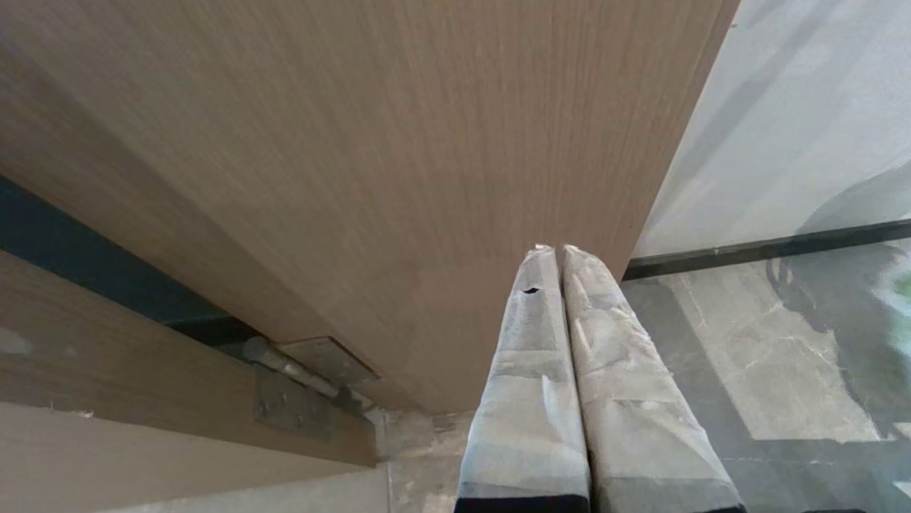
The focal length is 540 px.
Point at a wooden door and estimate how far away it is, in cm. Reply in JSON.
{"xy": [353, 152], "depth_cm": 18.0}
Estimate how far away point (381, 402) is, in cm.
62.3
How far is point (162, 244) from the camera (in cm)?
23.5
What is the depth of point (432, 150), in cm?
18.3
